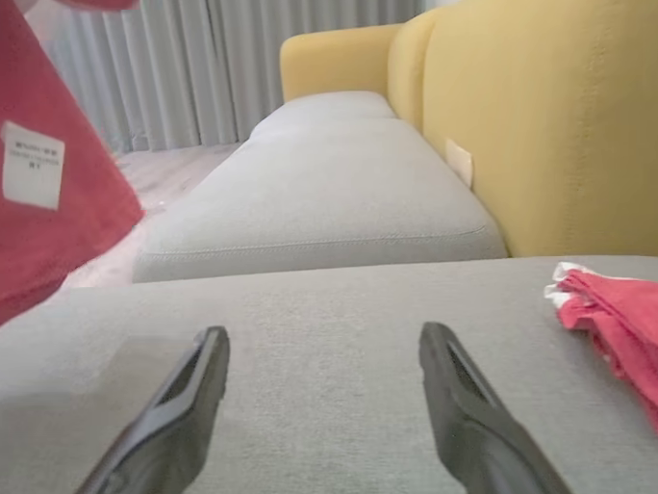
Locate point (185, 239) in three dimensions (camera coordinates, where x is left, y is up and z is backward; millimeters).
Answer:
(213, 11, -702)

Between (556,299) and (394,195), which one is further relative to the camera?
(394,195)

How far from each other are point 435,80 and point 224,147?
257.0 cm

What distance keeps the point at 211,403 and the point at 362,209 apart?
25.33 inches

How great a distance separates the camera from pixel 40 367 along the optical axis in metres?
0.327

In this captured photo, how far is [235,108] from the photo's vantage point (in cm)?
385.3

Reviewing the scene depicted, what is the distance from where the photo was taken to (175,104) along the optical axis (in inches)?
150.90

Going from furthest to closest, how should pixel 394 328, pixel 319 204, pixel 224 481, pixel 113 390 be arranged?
1. pixel 319 204
2. pixel 394 328
3. pixel 113 390
4. pixel 224 481

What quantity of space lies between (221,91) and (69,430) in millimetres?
3825

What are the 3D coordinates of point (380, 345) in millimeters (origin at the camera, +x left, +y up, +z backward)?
(-35, -68, -323)

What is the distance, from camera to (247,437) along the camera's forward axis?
0.247m

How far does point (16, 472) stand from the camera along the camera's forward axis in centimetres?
23.5

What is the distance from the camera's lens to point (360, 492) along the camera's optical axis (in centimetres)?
21.3

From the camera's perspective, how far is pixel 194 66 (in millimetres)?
3733

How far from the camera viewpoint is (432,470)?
0.223 m

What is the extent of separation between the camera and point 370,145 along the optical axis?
114.2cm

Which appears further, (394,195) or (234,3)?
(234,3)

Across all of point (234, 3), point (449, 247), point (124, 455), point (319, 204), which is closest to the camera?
point (124, 455)

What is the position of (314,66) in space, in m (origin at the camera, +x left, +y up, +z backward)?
(0.089, 1.034, -2.873)

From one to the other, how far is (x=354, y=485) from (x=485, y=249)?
1.696 feet

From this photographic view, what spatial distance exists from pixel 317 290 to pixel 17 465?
253 millimetres

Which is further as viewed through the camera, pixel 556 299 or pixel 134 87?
pixel 134 87

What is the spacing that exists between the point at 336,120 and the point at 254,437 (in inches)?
59.55
